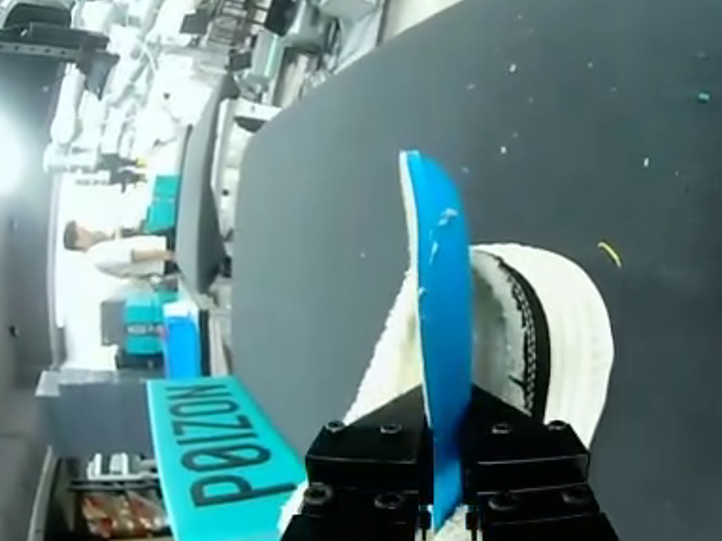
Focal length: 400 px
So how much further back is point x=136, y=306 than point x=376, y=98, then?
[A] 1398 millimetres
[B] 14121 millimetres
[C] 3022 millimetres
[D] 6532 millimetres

A

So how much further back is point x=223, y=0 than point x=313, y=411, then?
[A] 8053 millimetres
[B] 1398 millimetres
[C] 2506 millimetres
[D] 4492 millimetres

C

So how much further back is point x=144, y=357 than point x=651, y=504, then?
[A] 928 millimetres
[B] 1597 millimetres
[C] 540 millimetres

B

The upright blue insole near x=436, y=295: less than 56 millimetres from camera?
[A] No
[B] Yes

A

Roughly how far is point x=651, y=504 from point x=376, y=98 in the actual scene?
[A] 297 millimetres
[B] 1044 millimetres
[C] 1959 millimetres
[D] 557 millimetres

A

